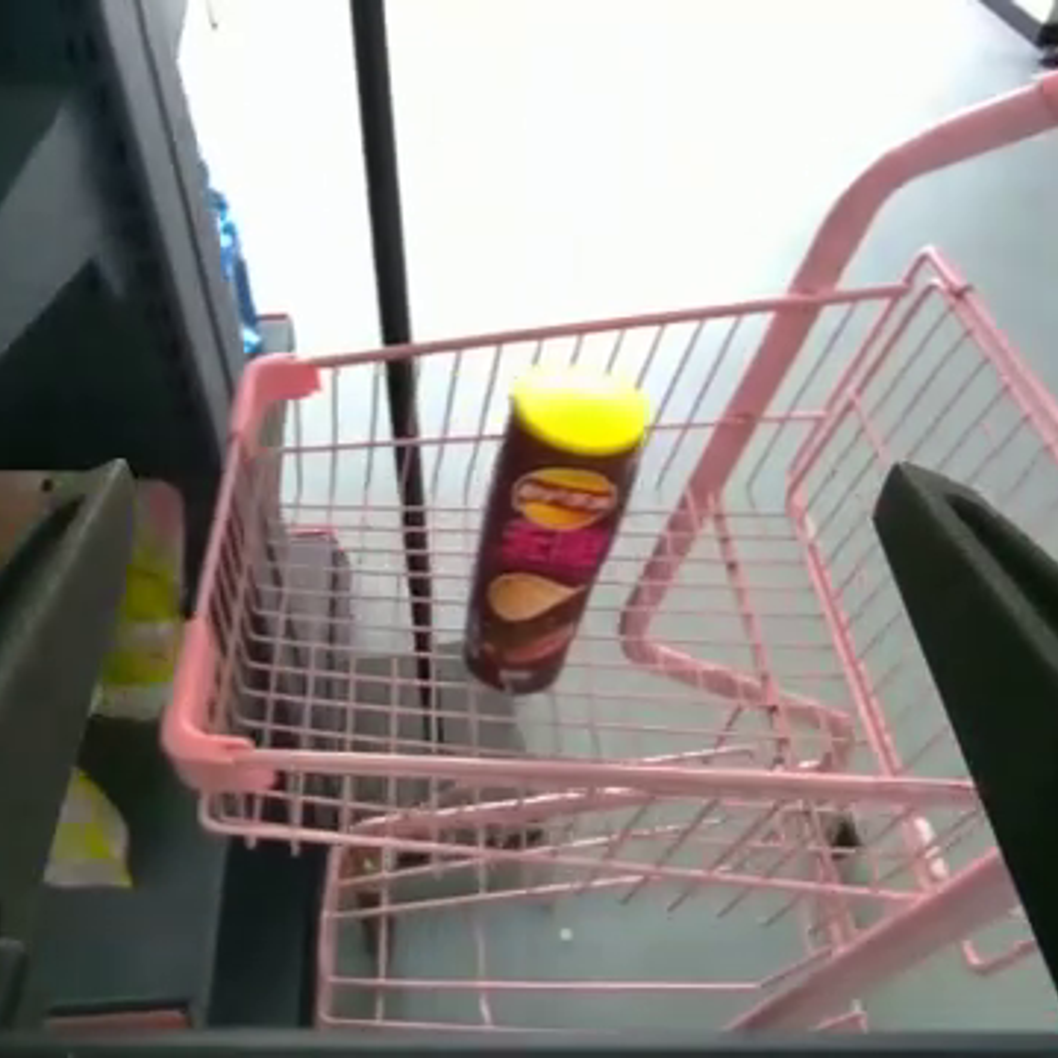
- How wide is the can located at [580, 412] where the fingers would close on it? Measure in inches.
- 2.4 in
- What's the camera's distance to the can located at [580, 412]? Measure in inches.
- 16.9 in
